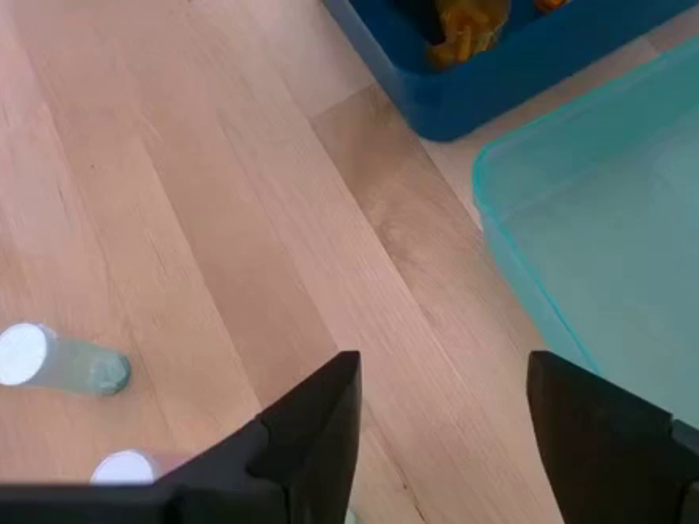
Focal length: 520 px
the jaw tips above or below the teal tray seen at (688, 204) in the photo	Below.
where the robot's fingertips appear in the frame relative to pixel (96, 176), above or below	Below.
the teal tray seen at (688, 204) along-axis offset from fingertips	15 centimetres.
